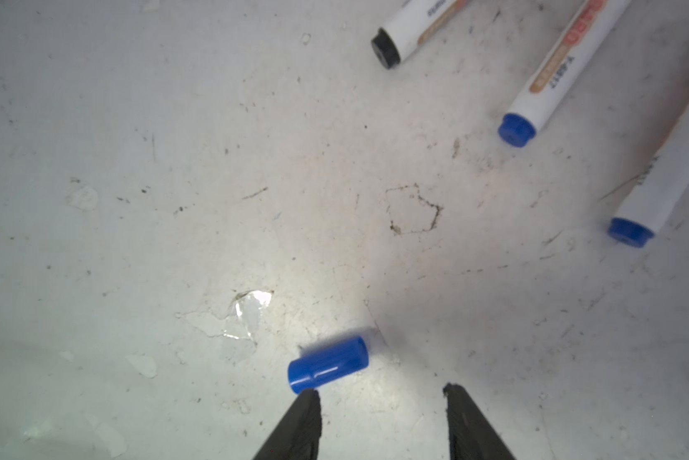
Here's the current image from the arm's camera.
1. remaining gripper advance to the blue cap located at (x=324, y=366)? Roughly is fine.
24 millimetres
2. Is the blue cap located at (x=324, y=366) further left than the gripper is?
yes
